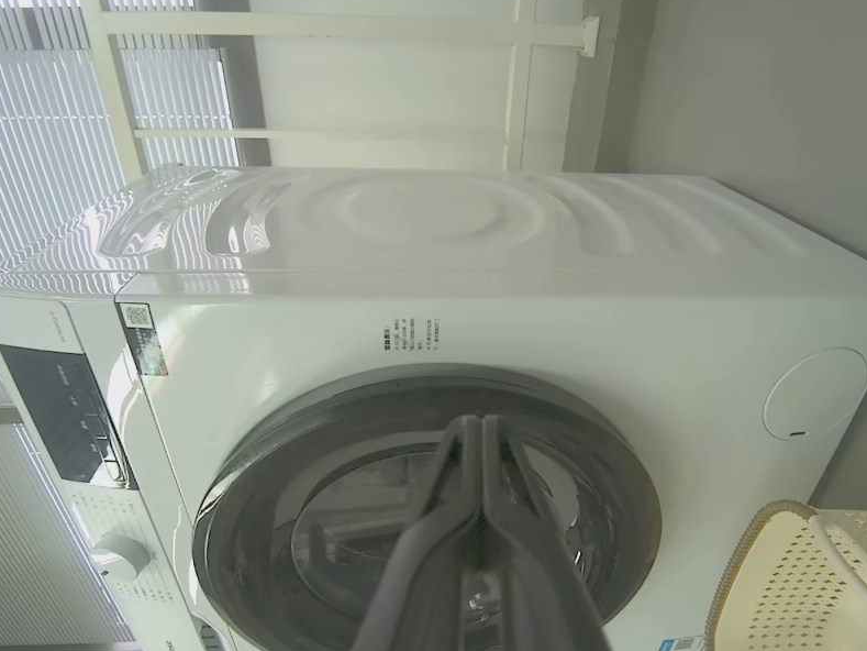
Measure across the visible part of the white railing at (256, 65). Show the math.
Physical size: about 82.6 cm
Opposite edges: (95, 65), (530, 65)
Size in the image = 530 - 95 = 435 px
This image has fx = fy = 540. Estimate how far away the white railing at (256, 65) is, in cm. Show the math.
Distance = focal length * physical size / size in the image = 540 * 82.6 / 435 = 102.5 cm
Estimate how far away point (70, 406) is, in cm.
46.3
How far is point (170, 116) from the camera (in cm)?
108.2
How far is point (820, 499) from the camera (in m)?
0.599
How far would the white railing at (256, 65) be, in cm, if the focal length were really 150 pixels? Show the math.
Distance = focal length * physical size / size in the image = 150 * 82.6 / 435 = 28.5 cm
